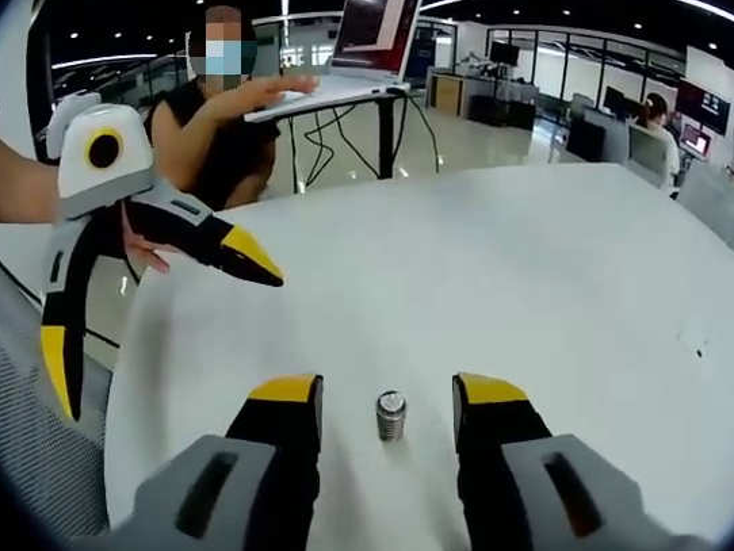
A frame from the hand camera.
Checking pixel <539, 203> against pixel <434, 329>, the farther from the camera turns out to be pixel <539, 203>.
Checking pixel <221, 413> against pixel <538, 272>, the farther from the camera turns out to be pixel <538, 272>.
Checking pixel <222, 479> against pixel <322, 27>, the farther from the camera turns out to be pixel <322, 27>.
